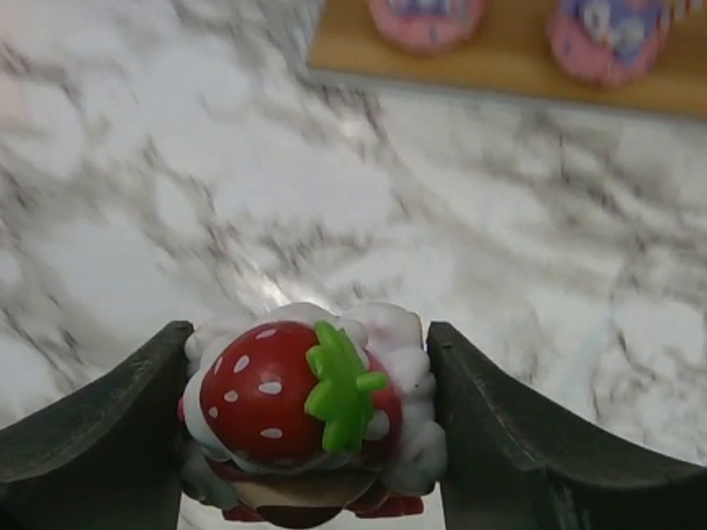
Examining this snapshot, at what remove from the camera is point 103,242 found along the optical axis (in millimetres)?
357

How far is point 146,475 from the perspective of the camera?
10.5 centimetres

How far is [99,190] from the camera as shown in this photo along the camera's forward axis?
0.368 meters

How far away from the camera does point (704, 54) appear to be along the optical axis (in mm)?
328

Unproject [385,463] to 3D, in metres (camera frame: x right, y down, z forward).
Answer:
(0.006, 0.037, 0.121)

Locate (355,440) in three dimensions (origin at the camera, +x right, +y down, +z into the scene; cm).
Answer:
(0.0, 3.0, 10.9)

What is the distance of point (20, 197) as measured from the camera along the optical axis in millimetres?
374

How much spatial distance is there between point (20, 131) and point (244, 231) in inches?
6.52

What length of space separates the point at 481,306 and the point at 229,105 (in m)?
0.186

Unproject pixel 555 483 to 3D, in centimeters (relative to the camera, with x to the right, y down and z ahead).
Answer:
(2.0, 2.1, 6.3)

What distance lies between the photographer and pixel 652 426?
29.1 centimetres

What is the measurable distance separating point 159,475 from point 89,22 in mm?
381

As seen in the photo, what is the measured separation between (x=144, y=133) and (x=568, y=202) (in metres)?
0.242

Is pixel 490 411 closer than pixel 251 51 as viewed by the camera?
Yes

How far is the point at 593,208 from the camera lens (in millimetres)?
326

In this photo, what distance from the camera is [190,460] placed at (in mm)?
123

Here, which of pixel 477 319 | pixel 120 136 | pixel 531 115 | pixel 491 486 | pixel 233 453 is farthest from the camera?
pixel 120 136

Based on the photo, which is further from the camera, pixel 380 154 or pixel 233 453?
pixel 380 154

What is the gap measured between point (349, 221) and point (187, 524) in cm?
16.9

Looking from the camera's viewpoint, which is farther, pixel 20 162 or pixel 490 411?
pixel 20 162

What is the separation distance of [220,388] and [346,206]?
0.800ft

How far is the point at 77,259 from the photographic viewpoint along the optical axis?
356mm

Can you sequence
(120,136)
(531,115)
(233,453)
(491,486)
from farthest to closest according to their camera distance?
(120,136), (531,115), (233,453), (491,486)
